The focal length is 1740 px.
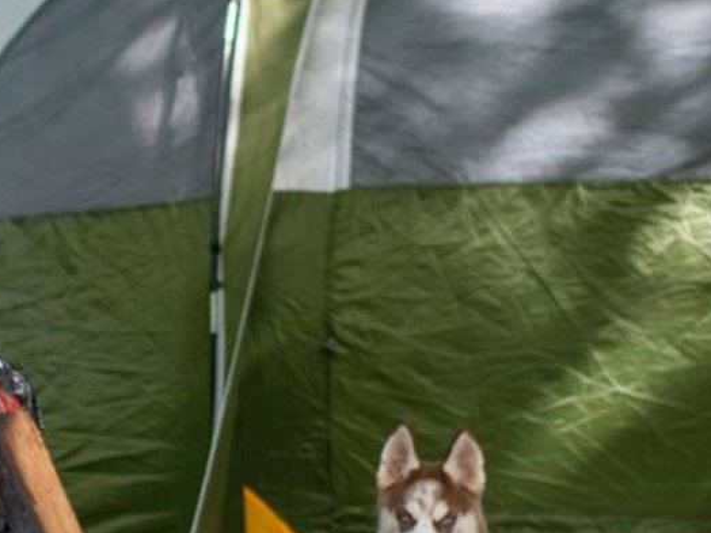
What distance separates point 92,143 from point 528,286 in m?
1.37

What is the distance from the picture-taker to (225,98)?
497 cm

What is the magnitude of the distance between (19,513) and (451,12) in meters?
2.79

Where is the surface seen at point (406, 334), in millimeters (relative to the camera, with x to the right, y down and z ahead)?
(138, 192, 4989)

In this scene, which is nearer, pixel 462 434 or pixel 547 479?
pixel 462 434

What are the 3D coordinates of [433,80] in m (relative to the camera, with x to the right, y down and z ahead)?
(0.21, -0.53, 5.06)

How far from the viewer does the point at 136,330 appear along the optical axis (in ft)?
16.6

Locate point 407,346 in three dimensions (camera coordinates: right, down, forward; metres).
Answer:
(0.14, 0.23, 4.99)

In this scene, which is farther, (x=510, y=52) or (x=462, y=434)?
(x=510, y=52)

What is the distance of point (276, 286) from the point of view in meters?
5.01

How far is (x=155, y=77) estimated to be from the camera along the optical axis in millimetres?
5177

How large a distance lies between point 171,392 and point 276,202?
623mm

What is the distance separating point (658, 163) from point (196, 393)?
1.40 metres

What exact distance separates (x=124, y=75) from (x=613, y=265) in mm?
1538

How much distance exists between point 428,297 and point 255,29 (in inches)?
35.5

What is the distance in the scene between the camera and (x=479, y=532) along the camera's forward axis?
4.05 m

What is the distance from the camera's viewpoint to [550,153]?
4.96 metres

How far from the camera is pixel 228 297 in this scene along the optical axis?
4.89 meters

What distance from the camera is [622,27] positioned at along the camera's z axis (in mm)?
4986

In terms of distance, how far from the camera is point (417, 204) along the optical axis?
499cm
